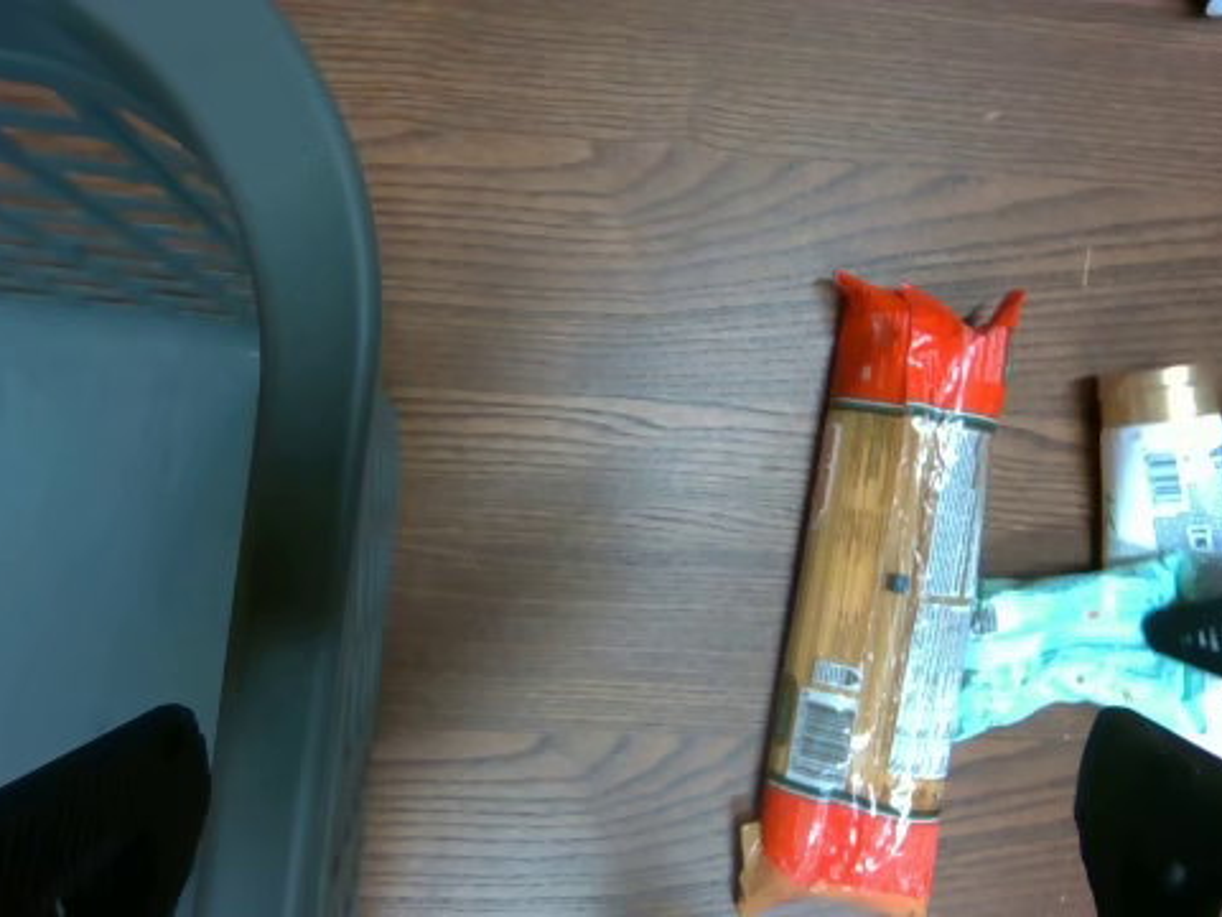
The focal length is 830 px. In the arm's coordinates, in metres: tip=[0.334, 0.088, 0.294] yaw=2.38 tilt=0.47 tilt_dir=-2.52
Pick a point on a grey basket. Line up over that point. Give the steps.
Grey basket: at (47, 266)
Spot straight below the gripper: (567, 534)
Gap right in the picture ≈ -0.195 m
Gap up in the picture ≈ 0.104 m
Picture right, in the arm's axes = (cos(yaw), sin(yaw)) = (cos(2.38), sin(2.38)) = (-0.724, 0.690)
Picture up, in the arm's axes = (-sin(yaw), cos(yaw)) = (-0.690, -0.724)
Move = gap right × picture right + gap up × picture up = -0.195 × (-0.724, 0.690) + 0.104 × (-0.690, -0.724) = (0.069, -0.210) m
Target = tip + move = (0.334, 0.088) + (0.069, -0.210) = (0.403, -0.122) m
Distance to move = √(0.069² + (-0.210)²) = 0.221 m
Lined up to begin with (within 0.02 m)? 0.221 ≥ 0.02, so no
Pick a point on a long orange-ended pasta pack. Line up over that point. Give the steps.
Long orange-ended pasta pack: at (838, 841)
Spot straight below the gripper: (567, 534)
Gap right in the picture ≈ 0.125 m
Gap up in the picture ≈ -0.138 m
Picture right, in the arm's axes = (cos(yaw), sin(yaw)) = (cos(2.38), sin(2.38)) = (-0.724, 0.690)
Picture up, in the arm's axes = (-sin(yaw), cos(yaw)) = (-0.690, -0.724)
Move = gap right × picture right + gap up × picture up = 0.125 × (-0.724, 0.690) + (-0.138) × (-0.690, -0.724) = (0.005, 0.186) m
Target = tip + move = (0.334, 0.088) + (0.005, 0.186) = (0.339, 0.274) m
Distance to move = √(0.005² + 0.186²) = 0.186 m
Lined up to begin with (within 0.02 m)? 0.186 ≥ 0.02, so no
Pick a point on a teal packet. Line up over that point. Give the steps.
Teal packet: at (1060, 650)
Spot straight below the gripper: (567, 534)
Gap right in the picture ≈ 0.232 m
Gap up in the picture ≈ -0.052 m
Picture right, in the arm's axes = (cos(yaw), sin(yaw)) = (cos(2.38), sin(2.38)) = (-0.724, 0.690)
Picture up, in the arm's axes = (-sin(yaw), cos(yaw)) = (-0.690, -0.724)
Move = gap right × picture right + gap up × picture up = 0.232 × (-0.724, 0.690) + (-0.052) × (-0.690, -0.724) = (-0.132, 0.198) m
Target = tip + move = (0.334, 0.088) + (-0.132, 0.198) = (0.202, 0.286) m
Distance to move = √((-0.132)² + 0.198²) = 0.238 m
Lined up to begin with (within 0.02 m)? 0.238 ≥ 0.02, so no
